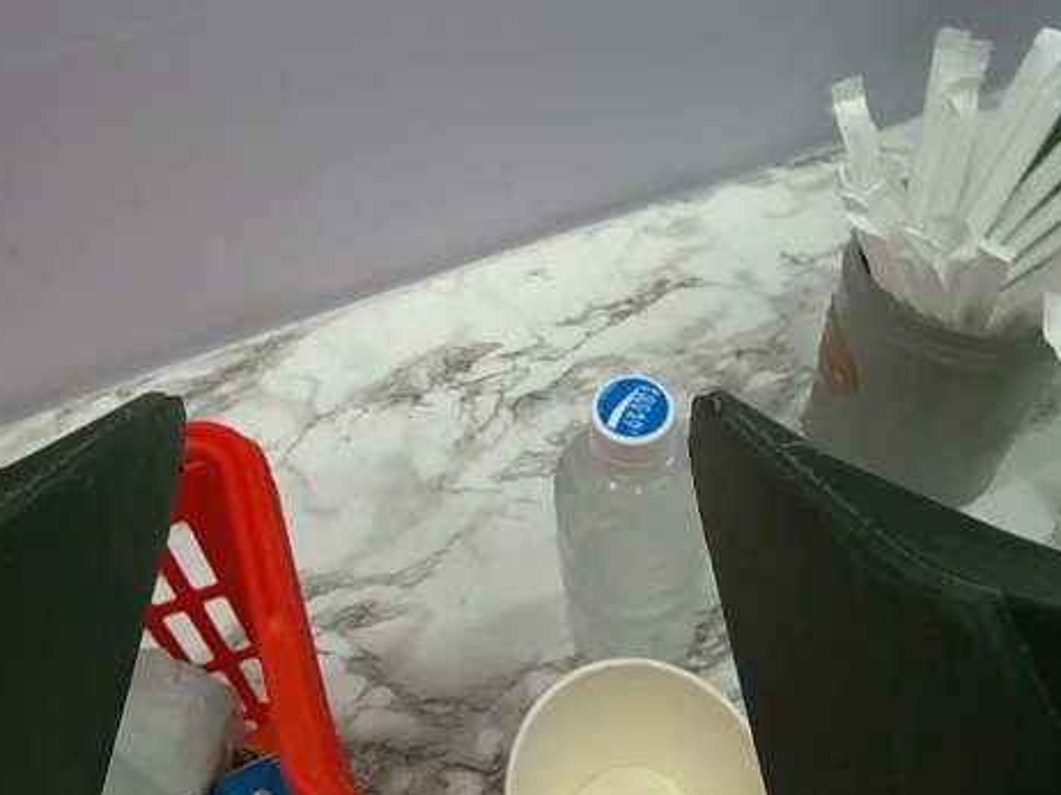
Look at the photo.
(1) How much jaw opening does the lid near 634,405 require?
Options: 2.8 cm | 0.7 cm | 5.5 cm | 1.4 cm
Solution: 2.8 cm
(2) Which object has the greater depth, the cup near 634,752 or the lid near 634,405?
Options: the cup | the lid
Solution: the cup
